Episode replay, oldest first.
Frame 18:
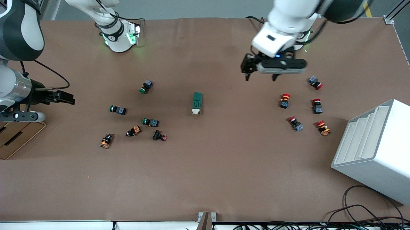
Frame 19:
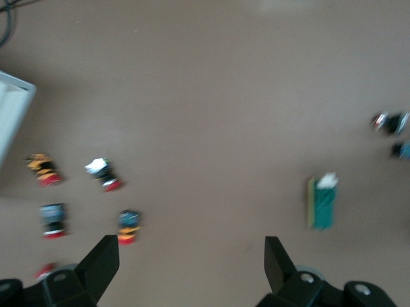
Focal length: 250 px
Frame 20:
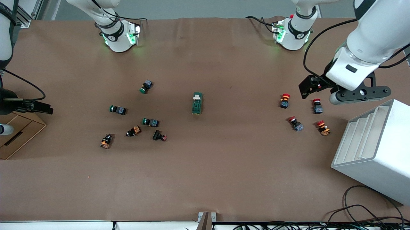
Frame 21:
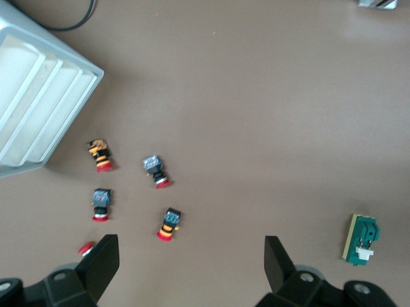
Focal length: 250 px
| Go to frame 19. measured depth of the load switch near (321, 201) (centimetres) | 58.9 |
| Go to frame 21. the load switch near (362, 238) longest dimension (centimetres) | 12.6 |
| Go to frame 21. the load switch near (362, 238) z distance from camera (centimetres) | 58.4 |
